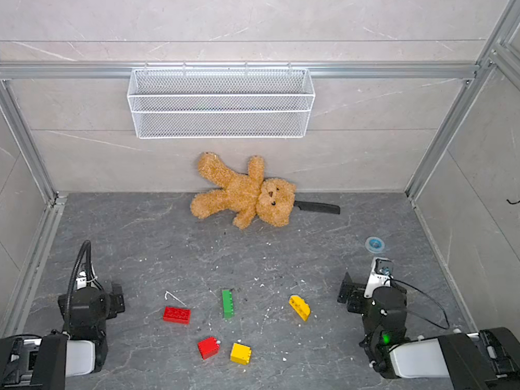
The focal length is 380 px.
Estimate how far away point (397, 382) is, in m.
0.856
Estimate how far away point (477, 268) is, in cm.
98.4
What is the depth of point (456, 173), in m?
1.057
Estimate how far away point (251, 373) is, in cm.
87.4
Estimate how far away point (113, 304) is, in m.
0.871
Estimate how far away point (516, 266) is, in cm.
86.5
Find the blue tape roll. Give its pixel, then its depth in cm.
(374, 245), 110.3 cm
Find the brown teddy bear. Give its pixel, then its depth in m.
(250, 195), 1.134 m
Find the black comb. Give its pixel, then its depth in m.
(320, 207), 1.196 m
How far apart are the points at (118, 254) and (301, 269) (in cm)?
52.0
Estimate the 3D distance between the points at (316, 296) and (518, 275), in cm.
45.0
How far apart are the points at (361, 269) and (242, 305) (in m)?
0.354
